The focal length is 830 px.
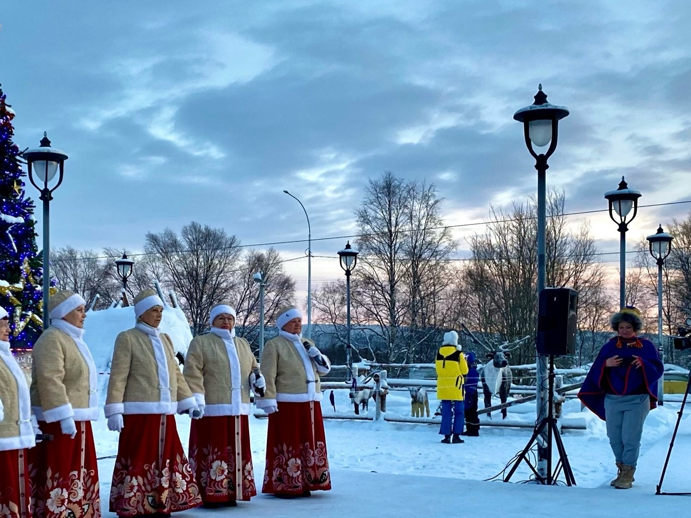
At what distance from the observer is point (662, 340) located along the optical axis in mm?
27327

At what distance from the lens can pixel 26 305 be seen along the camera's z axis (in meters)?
16.8

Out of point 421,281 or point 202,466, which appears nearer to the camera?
point 202,466

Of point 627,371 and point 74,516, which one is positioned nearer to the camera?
point 74,516

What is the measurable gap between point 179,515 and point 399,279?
29.7 m

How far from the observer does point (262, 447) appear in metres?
11.8

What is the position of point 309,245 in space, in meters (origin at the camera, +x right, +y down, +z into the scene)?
(-1.49, -0.53, 34.70)

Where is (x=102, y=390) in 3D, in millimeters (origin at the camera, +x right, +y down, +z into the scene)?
(-5005, 2714, 16921)

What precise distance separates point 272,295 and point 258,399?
160ft

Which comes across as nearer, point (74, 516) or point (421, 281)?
point (74, 516)

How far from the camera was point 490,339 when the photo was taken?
3162 centimetres

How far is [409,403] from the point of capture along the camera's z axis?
2198cm

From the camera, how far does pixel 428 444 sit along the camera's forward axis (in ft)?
41.4

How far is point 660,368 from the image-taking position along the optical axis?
7.87m

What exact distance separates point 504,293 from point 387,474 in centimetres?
2378

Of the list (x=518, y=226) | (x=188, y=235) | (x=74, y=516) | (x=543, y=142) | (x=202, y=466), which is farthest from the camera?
(x=188, y=235)

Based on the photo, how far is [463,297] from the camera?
115 ft

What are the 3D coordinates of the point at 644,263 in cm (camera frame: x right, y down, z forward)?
(1409, 25, 3959)

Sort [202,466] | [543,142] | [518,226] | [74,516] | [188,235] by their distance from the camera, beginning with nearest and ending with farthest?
[74,516]
[202,466]
[543,142]
[518,226]
[188,235]

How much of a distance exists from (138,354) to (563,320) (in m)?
4.03

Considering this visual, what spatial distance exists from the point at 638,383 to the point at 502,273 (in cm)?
2511

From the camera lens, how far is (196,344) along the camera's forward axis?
710 cm

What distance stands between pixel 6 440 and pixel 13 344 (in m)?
12.6
